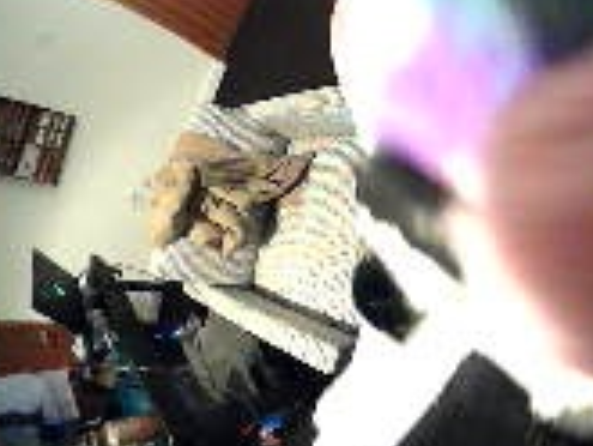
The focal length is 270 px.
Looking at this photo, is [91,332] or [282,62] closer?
[91,332]

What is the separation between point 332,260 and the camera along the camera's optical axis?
84.6 cm

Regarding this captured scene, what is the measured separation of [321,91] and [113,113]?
73.73 inches

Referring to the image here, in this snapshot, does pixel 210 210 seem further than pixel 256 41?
No

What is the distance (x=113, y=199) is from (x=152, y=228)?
1.58 meters

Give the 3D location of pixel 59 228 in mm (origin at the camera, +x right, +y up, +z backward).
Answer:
(-1793, 28, -1629)

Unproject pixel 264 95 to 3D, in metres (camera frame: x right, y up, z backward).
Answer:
(-0.240, 0.984, -1.998)

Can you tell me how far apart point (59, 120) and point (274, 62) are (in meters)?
1.68

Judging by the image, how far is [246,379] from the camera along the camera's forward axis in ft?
2.96

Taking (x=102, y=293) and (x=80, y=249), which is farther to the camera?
(x=80, y=249)

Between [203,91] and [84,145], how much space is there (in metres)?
1.19

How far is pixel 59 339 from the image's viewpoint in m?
1.52

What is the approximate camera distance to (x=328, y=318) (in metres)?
0.81

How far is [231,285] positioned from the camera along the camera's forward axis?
1.01 meters

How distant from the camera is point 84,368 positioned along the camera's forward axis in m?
0.82

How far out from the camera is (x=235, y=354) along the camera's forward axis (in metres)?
1.06

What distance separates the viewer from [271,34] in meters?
2.17

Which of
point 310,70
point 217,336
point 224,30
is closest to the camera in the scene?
point 217,336

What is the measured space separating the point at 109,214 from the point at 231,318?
69.14 inches

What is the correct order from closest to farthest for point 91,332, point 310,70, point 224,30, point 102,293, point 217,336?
point 91,332 < point 102,293 < point 217,336 < point 310,70 < point 224,30

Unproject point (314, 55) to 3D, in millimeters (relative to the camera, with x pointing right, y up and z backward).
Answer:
(129, 1181, -1769)

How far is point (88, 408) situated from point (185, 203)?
901 mm

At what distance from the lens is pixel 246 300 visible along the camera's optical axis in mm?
891
